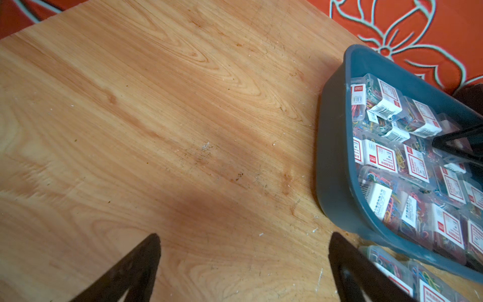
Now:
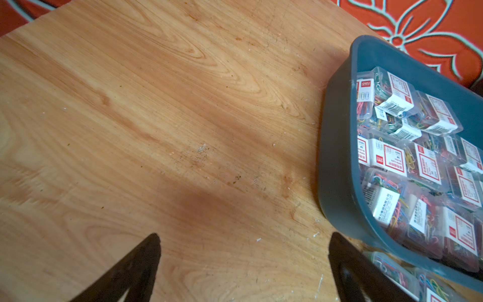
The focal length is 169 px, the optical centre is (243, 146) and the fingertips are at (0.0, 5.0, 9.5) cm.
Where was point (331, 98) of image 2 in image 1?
[326, 101]
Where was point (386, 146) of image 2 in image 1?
[378, 146]
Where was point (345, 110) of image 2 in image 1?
[341, 111]
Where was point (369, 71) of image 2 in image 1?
[361, 77]
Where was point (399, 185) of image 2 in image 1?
[391, 182]
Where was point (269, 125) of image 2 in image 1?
[269, 126]
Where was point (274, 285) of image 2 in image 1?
[276, 278]
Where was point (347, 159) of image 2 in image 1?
[344, 157]
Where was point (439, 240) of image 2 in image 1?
[429, 234]
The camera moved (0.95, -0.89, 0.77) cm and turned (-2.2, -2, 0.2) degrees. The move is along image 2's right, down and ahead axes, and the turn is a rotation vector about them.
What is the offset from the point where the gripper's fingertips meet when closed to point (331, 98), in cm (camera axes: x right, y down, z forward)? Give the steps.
Match in image 1: (326, 101)
Lens distortion: small
Without the rotation = (326, 101) rotated by (2.2, 2, -0.2) degrees = (334, 93)
Disparity in y = 93 − 98 = -5 px, too small to triangulate
Estimated depth ≈ 23.3 cm
Right of the camera ≈ 12.0 cm
Down from the camera ≈ -6.2 cm
From the fingertips = (right, down, depth) − fingertips = (12.0, -6.2, 23.3) − (0.0, 5.0, 9.5) = (12.0, -11.2, 13.8) cm
Between the fingers? no
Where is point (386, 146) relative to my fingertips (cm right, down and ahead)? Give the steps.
Match in image 1: (378, 146)
Lens distortion: small
Without the rotation = (378, 146) rotated by (2.2, 2, -0.2) degrees = (388, 139)
Disparity in y = 139 − 146 = -7 px, too small to triangulate
Estimated depth ≈ 22.0 cm
Right of the camera = (x − centre x) × depth ÷ focal length = (386 − 243) × 22.0 ÷ 169 = 18.6 cm
Down from the camera = (y − centre y) × depth ÷ focal length = (146 − 146) × 22.0 ÷ 169 = 0.0 cm
From the fingertips = (right, down, depth) − fingertips = (18.6, 0.0, 22.0) − (0.0, 5.0, 9.5) = (18.6, -5.0, 12.5) cm
Between the fingers? no
